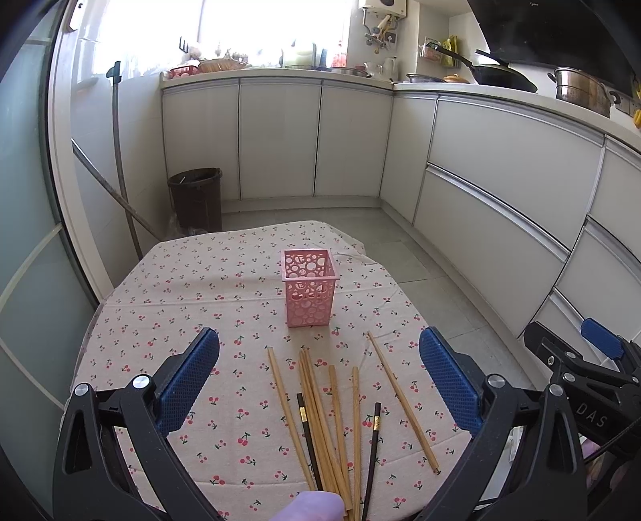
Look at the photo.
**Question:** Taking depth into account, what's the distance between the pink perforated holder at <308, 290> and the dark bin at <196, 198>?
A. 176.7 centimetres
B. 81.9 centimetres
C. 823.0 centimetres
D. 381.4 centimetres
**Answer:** B

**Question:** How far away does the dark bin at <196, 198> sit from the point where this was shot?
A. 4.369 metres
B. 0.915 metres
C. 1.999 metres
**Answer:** B

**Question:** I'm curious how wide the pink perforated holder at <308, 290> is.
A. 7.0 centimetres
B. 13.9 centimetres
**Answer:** A

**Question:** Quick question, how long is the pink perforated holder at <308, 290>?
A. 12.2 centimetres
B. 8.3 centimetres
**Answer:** A

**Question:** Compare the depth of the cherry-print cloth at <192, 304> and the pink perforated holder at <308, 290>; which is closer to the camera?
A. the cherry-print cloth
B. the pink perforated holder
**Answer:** B

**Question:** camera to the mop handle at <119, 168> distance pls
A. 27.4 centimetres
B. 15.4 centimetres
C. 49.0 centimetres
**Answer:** C

